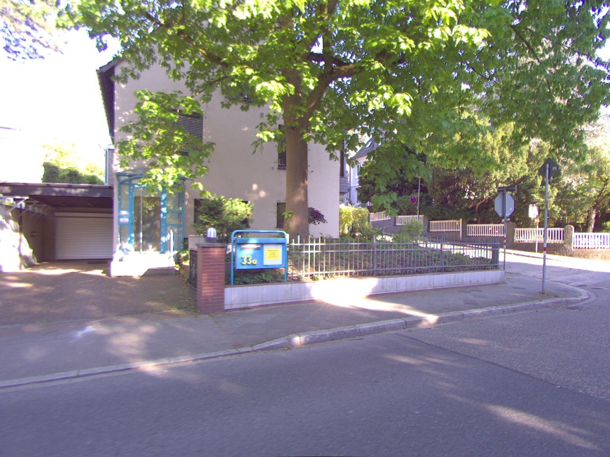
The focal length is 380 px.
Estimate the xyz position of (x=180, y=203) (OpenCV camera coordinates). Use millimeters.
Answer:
(-4342, -852, 13407)

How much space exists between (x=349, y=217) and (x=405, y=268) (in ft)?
37.5

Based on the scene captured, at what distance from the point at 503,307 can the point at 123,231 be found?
11430 millimetres

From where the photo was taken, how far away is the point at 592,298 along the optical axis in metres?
8.80

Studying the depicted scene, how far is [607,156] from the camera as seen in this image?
1966cm

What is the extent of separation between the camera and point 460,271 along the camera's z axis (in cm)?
993

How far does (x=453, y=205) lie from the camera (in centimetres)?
2606

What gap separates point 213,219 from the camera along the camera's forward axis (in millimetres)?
7571

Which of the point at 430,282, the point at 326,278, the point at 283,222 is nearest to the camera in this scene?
the point at 326,278

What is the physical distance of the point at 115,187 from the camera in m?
12.2

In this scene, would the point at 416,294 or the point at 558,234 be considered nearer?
the point at 416,294

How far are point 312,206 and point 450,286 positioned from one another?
8.49 meters

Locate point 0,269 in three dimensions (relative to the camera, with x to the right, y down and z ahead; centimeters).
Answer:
(-900, 118, 1160)

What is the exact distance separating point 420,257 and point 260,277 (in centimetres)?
513

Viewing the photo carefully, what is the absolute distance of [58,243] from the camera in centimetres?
1969

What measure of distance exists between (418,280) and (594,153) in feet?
60.2

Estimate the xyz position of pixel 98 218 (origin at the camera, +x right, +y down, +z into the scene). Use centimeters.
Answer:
(-1090, -51, 2044)

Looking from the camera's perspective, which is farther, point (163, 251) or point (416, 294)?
point (163, 251)

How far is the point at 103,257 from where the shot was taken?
19.5 metres

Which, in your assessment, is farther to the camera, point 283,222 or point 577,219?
point 577,219

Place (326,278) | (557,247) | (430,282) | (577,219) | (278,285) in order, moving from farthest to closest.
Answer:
(577,219)
(557,247)
(430,282)
(326,278)
(278,285)

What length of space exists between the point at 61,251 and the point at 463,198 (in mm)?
24650

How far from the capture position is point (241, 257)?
7146mm
